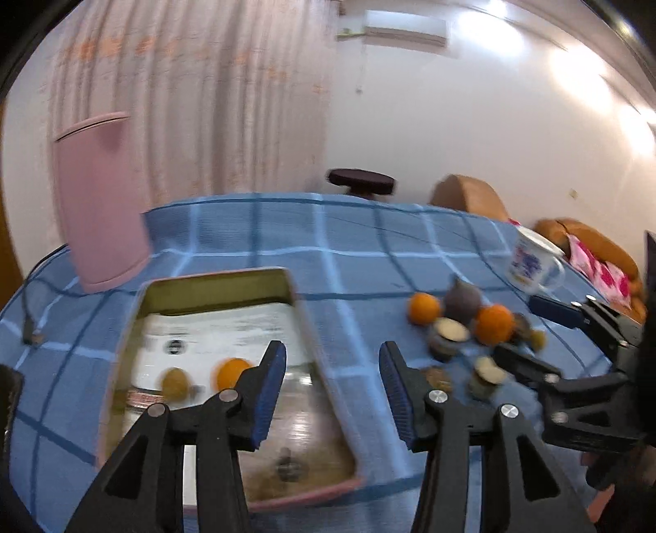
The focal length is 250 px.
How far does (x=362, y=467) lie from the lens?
100 millimetres

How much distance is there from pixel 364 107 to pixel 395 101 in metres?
0.320

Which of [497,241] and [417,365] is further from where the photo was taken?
[497,241]

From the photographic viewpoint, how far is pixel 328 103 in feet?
6.758

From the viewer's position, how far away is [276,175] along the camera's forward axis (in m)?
1.767

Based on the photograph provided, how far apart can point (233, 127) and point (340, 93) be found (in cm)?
157.5

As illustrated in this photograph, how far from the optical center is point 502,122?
167.1 cm

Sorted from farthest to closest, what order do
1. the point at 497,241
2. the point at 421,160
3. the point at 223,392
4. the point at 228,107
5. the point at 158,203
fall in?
the point at 421,160
the point at 228,107
the point at 158,203
the point at 497,241
the point at 223,392

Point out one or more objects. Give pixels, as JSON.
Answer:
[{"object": "tray", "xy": [306, 328]}]

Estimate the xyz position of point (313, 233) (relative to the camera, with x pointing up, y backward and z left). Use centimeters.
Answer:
(7.8, -39.4, 2.7)

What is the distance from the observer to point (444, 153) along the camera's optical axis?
208.9 cm

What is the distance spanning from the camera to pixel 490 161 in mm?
1942

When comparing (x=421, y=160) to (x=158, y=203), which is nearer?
(x=158, y=203)

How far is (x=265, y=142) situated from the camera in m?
1.482

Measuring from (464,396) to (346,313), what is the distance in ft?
0.482

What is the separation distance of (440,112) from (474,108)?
375 mm

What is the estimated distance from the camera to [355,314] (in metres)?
0.267

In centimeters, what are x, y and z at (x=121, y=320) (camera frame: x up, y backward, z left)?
(-4.1, -20.5, 23.1)
